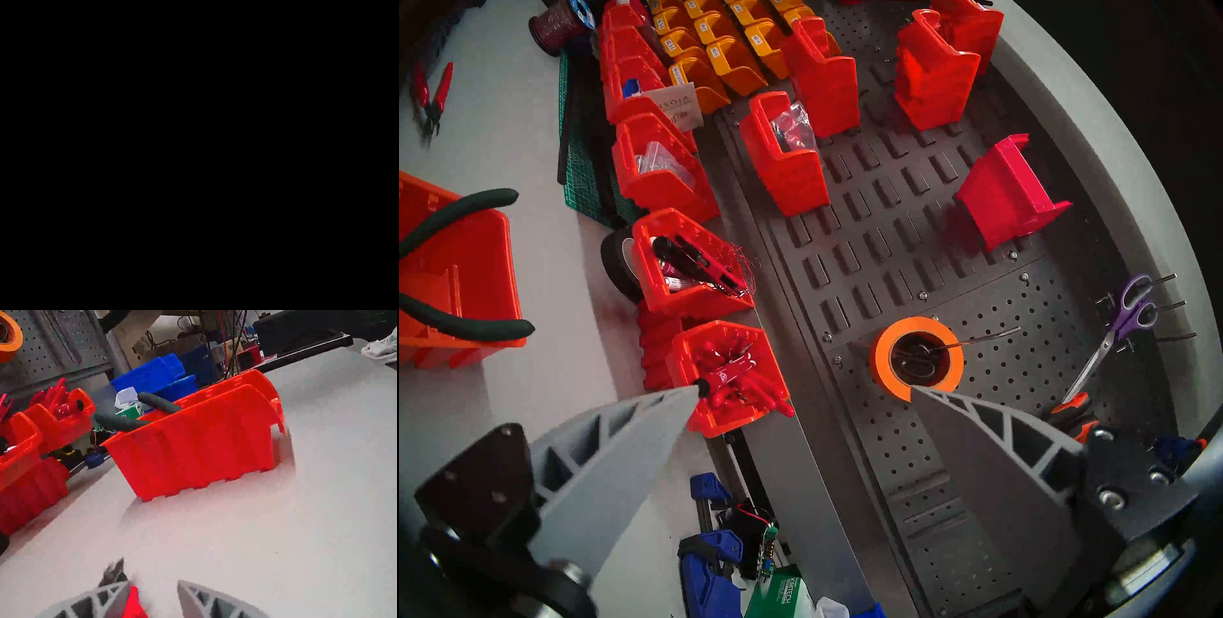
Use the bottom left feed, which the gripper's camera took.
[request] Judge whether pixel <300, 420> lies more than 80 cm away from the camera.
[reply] No
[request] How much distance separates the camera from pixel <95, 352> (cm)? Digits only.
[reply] 82.5
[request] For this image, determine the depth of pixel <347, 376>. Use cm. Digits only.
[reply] 45.5
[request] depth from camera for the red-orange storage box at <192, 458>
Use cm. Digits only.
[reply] 25.6
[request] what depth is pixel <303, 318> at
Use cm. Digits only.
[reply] 99.1
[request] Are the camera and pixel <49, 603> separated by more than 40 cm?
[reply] No
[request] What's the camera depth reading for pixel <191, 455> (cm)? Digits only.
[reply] 25.4
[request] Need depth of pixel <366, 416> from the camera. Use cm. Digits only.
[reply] 28.2
